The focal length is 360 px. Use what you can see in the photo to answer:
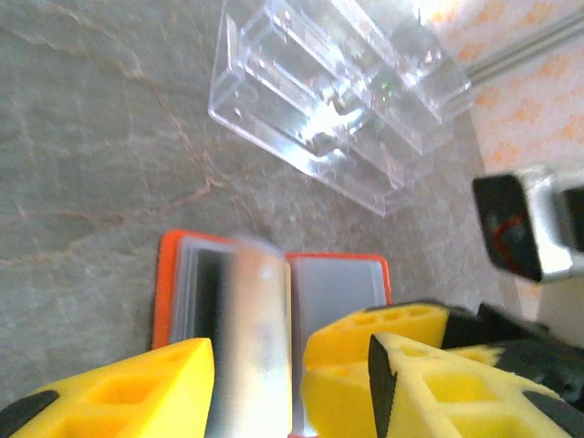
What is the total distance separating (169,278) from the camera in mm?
166

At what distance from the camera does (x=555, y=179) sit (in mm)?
116

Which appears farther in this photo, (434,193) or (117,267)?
(434,193)

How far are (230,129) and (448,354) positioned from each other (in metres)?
0.18

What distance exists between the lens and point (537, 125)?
0.72m

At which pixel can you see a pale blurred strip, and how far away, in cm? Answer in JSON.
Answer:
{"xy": [253, 338], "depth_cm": 17.1}

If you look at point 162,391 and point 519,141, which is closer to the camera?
point 162,391

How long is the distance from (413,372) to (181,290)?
4.91 inches

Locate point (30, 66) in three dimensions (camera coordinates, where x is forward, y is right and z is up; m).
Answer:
(0.148, -0.107, 0.064)

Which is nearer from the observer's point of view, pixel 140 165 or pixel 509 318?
pixel 509 318

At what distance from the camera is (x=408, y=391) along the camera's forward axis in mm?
64

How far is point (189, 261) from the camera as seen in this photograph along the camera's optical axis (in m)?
0.18

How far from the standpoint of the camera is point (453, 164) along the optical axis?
0.56m

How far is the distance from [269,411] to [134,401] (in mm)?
110

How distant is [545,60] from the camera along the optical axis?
2.386 ft

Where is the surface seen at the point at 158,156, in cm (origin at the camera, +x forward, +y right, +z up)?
(18.1, -6.5, 3.2)

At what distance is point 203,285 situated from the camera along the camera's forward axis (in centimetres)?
17.5

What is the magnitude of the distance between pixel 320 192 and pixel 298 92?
0.245ft
